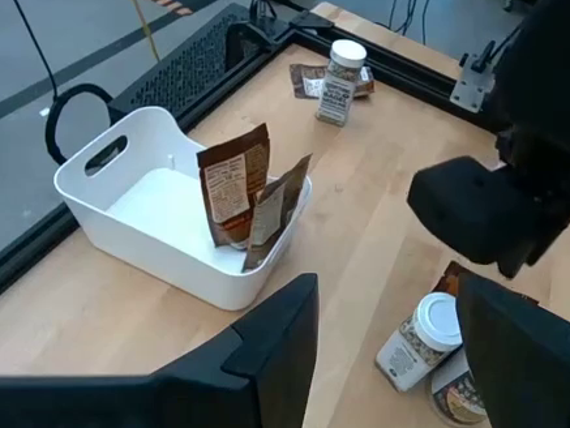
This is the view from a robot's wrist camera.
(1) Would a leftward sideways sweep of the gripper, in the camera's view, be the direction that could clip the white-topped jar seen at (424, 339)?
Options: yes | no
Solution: no
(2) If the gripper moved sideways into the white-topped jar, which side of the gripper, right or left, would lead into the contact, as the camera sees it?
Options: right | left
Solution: right
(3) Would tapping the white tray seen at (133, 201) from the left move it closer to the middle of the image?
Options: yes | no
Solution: yes
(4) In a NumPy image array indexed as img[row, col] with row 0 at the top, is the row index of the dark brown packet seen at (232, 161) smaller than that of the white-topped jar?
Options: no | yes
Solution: yes
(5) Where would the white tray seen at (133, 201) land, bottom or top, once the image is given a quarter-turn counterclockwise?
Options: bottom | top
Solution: bottom
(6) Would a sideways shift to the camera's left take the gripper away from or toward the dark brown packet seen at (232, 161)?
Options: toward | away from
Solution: toward
